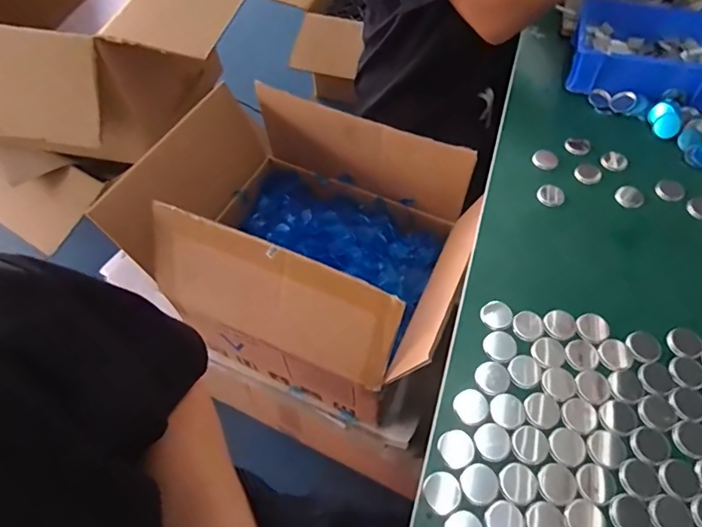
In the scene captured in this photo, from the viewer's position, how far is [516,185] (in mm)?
550

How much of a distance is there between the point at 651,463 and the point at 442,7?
67.7 cm

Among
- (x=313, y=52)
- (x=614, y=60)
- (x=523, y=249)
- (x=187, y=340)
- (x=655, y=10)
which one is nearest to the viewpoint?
(x=187, y=340)

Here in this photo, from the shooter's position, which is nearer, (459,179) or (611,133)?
(611,133)

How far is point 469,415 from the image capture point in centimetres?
40.6

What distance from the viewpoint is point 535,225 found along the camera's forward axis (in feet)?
1.71

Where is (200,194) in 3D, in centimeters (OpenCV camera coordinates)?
(-24.0, -10.9, 76.7)

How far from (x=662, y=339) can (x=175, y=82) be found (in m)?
1.27

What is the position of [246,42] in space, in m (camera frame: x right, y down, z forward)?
(-0.365, -0.774, 1.674)

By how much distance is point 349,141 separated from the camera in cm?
76.3

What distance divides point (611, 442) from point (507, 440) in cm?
8.9

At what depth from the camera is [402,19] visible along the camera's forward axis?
78.4 cm

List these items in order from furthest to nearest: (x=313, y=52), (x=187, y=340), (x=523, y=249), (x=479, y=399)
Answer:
1. (x=313, y=52)
2. (x=523, y=249)
3. (x=479, y=399)
4. (x=187, y=340)

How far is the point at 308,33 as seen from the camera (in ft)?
5.03

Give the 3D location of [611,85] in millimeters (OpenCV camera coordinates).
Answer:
(354, -241, 618)

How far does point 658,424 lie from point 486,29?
54.0cm

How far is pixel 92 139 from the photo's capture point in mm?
1030

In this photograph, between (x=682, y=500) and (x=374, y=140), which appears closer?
(x=682, y=500)

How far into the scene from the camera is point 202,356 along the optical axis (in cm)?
36.8

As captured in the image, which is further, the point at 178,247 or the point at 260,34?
the point at 260,34

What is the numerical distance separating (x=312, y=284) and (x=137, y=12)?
114.7cm

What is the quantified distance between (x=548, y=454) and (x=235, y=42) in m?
1.69

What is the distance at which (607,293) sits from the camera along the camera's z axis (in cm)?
46.8
